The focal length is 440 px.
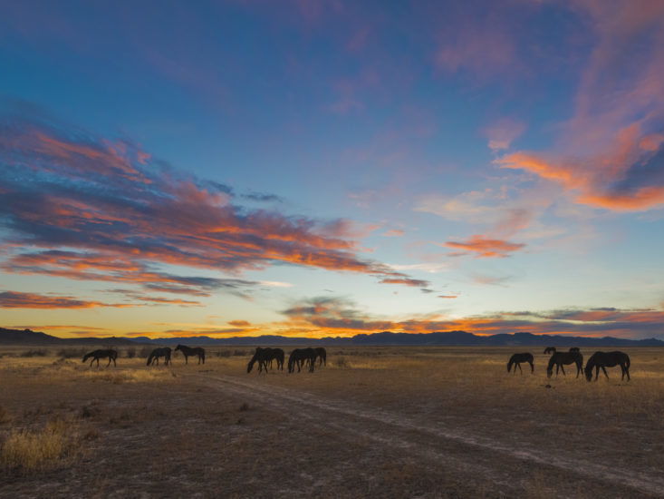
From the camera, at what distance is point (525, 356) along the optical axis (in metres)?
33.5

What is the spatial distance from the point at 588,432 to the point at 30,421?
62.2 feet

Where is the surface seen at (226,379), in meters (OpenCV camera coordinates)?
(-7.45, 9.34, 32.47)

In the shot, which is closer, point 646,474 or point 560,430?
point 646,474

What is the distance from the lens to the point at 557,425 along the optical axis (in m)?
13.7

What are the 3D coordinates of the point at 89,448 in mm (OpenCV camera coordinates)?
(-6488, 5384, 12573)

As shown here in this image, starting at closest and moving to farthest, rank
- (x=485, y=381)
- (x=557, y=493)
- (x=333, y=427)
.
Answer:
1. (x=557, y=493)
2. (x=333, y=427)
3. (x=485, y=381)

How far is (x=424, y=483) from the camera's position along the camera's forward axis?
8.70 metres

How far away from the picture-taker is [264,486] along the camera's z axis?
9.05 metres

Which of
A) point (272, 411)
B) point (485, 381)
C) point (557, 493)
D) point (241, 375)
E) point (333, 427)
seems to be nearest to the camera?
point (557, 493)

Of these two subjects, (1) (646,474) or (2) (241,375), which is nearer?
(1) (646,474)

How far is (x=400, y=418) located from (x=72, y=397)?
1708 centimetres

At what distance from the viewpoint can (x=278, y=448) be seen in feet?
39.8

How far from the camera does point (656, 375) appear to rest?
29.4 m

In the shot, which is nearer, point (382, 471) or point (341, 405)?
point (382, 471)

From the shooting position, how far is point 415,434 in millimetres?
13218

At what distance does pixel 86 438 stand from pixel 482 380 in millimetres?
22240

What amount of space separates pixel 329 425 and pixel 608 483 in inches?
345

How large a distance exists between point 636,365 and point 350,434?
1697 inches

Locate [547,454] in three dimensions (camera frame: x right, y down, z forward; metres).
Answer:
(5.27, 5.01, 10.36)

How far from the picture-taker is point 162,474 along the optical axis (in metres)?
10.3

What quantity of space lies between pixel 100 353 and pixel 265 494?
42992 millimetres

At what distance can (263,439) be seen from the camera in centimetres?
1328
